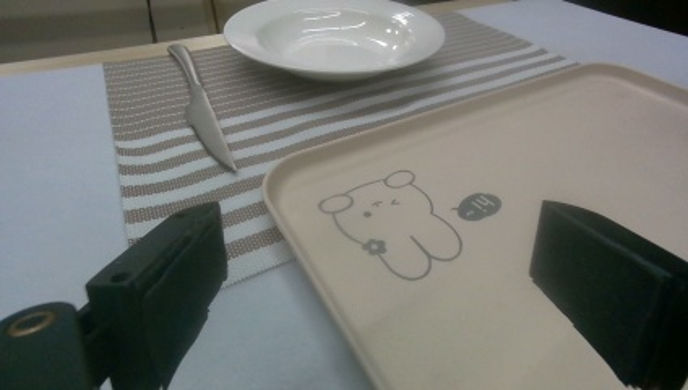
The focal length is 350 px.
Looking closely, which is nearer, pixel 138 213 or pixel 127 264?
pixel 127 264

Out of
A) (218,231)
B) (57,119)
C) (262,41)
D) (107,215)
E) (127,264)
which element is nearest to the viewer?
(127,264)

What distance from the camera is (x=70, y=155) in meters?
0.236

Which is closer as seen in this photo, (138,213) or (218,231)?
(218,231)

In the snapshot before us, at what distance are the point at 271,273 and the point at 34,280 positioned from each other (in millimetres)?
112

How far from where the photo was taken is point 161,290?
65mm

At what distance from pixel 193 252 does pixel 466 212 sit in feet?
0.560

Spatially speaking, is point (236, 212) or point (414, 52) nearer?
point (236, 212)

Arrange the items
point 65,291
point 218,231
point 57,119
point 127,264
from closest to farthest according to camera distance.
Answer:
point 127,264
point 218,231
point 65,291
point 57,119

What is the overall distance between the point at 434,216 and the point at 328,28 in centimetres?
28.4

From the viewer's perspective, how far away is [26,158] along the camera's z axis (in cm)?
23.3

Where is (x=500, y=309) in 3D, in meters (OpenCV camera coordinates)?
(0.074, 0.054, 0.166)

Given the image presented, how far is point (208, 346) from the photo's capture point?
0.490ft

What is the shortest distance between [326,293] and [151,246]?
0.323 feet

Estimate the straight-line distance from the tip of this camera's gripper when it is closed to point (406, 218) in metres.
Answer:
0.095

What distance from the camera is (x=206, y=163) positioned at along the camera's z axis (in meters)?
0.235

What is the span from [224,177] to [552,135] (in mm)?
246

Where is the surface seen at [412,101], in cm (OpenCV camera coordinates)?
(5.9, -8.1, 30.4)

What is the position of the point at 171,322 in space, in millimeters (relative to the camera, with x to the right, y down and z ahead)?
(-33, 24, 67)

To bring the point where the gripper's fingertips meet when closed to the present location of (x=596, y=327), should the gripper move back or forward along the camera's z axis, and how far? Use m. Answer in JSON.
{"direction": "back", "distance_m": 0.040}

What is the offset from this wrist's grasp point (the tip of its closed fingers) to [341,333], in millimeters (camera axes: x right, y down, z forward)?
(-11, 50, 33)

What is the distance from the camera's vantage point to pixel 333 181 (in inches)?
8.81

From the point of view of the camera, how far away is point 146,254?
0.068m

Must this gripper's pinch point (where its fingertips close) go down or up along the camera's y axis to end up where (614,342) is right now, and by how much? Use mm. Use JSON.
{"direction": "down", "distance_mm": 22}

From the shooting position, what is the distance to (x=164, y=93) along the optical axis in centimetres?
30.3

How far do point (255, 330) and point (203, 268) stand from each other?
0.088 meters

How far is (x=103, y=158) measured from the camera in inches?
9.24
